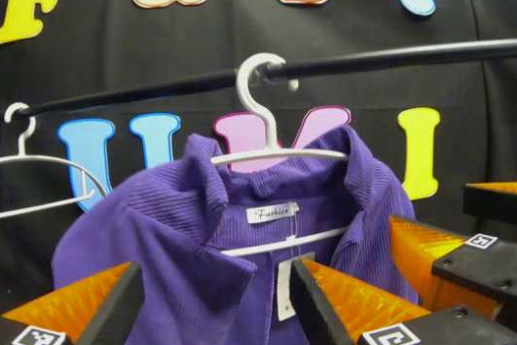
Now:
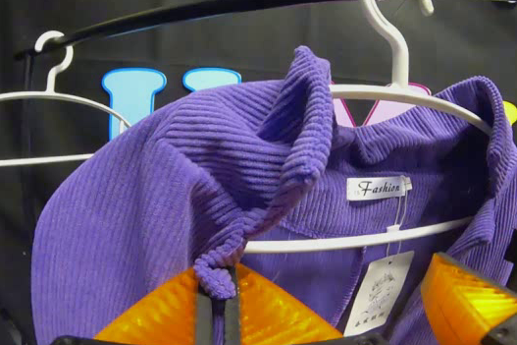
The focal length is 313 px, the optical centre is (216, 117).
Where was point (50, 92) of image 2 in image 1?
[22, 156]
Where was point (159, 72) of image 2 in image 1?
[107, 121]
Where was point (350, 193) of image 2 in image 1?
[250, 218]
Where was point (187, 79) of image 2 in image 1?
[134, 124]
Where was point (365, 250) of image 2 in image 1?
[272, 254]
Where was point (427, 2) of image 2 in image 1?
[294, 83]
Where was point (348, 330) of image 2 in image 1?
[281, 313]
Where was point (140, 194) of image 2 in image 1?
[114, 235]
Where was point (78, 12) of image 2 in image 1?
[27, 67]
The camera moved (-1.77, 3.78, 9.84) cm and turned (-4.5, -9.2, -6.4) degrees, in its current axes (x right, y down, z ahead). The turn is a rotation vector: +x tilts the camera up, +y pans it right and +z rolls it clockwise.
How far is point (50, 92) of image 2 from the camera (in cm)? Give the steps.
Same point in image 1: (22, 156)
Lens distortion: too large to triangulate
Estimated depth ≈ 36.9 cm
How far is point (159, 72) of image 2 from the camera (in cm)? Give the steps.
Same point in image 1: (107, 121)
Lens distortion: too large to triangulate
Estimated depth ≈ 70.7 cm
